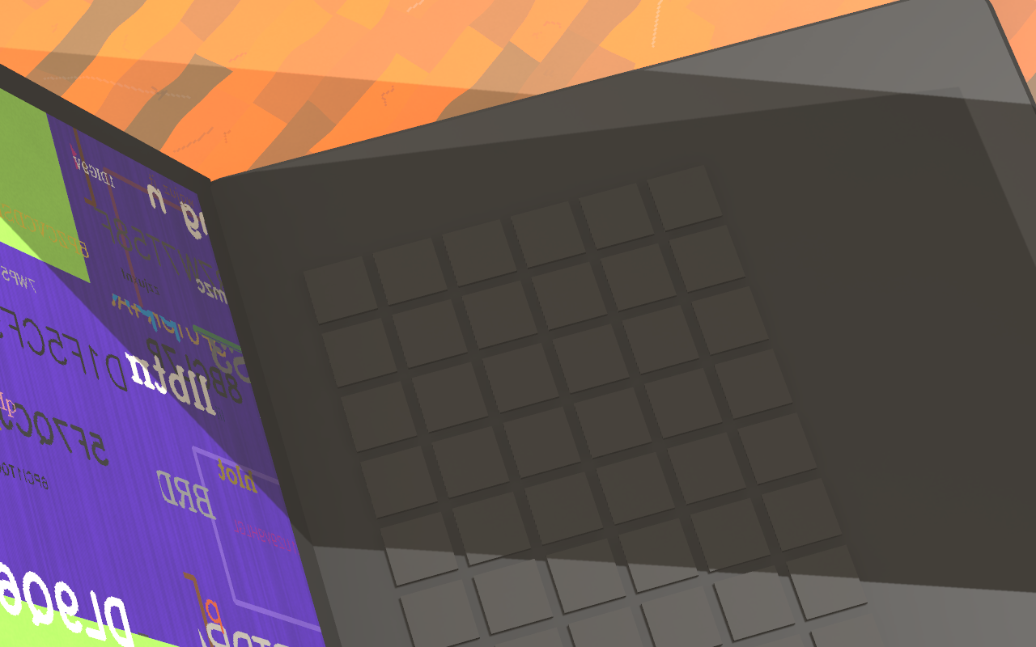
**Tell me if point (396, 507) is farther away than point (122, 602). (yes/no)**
Yes

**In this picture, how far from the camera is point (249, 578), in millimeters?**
677

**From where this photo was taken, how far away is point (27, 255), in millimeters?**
654

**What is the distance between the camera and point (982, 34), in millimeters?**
782

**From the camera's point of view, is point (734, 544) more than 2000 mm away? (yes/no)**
No

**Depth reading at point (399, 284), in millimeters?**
748

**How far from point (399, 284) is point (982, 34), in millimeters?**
176

